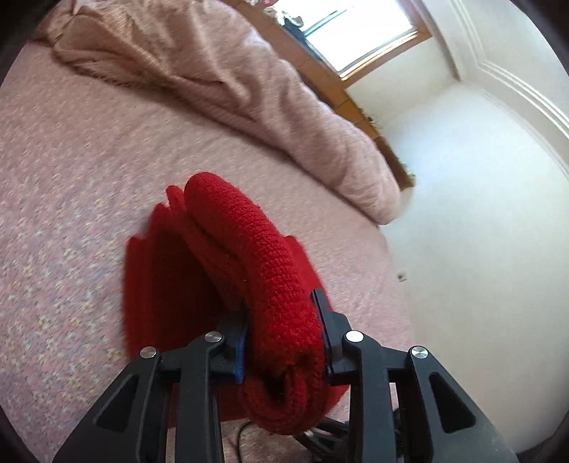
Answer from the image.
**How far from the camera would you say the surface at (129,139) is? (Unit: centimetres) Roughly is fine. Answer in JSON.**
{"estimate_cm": 23}

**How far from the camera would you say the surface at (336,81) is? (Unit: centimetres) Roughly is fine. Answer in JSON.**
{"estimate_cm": 176}

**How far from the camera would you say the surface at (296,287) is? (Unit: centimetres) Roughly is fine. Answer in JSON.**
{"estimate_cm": 9}

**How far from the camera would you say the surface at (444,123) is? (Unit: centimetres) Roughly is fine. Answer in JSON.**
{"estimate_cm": 177}

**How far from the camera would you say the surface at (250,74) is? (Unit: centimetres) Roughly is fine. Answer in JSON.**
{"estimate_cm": 33}

